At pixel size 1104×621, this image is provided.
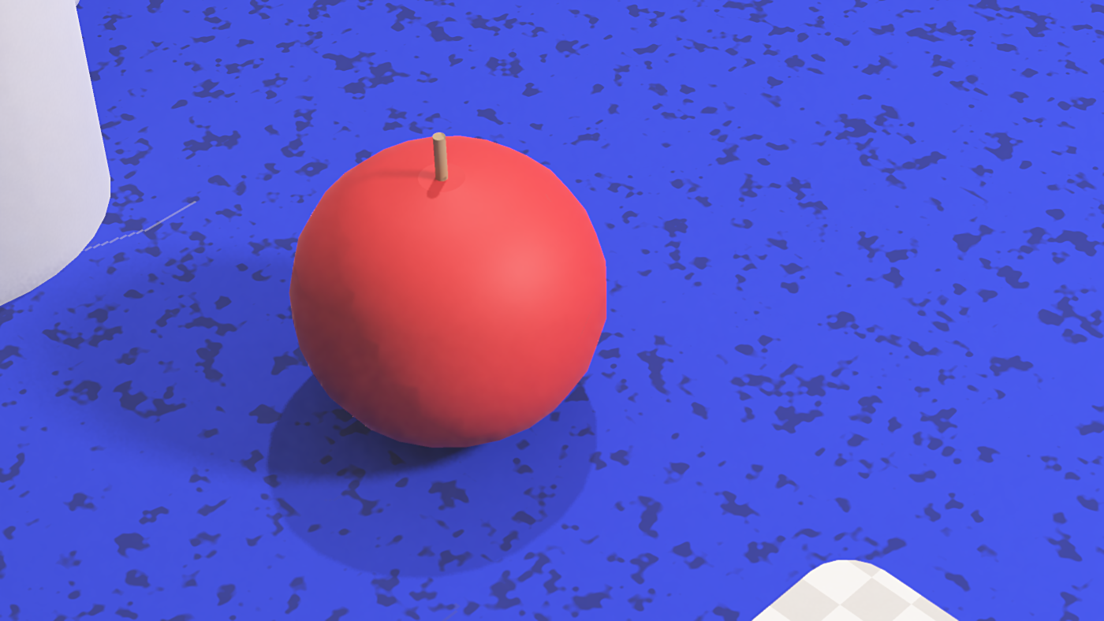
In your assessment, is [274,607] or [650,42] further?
[650,42]

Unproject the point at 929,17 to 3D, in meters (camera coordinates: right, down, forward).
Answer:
(0.100, -0.078, 0.558)

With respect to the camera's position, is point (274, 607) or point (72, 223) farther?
point (72, 223)

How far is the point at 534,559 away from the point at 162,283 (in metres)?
0.121

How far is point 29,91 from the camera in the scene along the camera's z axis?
1.496ft

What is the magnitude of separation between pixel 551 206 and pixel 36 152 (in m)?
0.125

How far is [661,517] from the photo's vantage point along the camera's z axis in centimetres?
42.7

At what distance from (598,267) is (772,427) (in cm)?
5.5

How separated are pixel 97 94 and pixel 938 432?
9.22 inches

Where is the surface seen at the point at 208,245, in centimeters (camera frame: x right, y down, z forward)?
(-8.1, -1.5, 49.3)

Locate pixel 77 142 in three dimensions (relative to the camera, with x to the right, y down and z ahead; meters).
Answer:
(-0.108, -0.038, 0.480)

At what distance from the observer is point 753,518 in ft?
1.398

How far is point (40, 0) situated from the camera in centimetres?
45.1

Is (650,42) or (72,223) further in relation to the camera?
(650,42)

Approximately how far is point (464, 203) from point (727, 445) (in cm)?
8.0

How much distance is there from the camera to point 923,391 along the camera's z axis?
453 mm

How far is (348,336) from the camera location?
408mm

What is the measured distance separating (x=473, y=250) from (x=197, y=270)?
106 millimetres

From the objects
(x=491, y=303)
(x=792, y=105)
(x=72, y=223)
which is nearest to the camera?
(x=491, y=303)

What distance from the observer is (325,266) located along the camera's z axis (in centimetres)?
41.2

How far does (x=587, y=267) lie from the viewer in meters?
0.419

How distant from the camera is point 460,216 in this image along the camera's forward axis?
40.7cm

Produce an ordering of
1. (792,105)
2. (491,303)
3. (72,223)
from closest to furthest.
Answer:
(491,303)
(72,223)
(792,105)
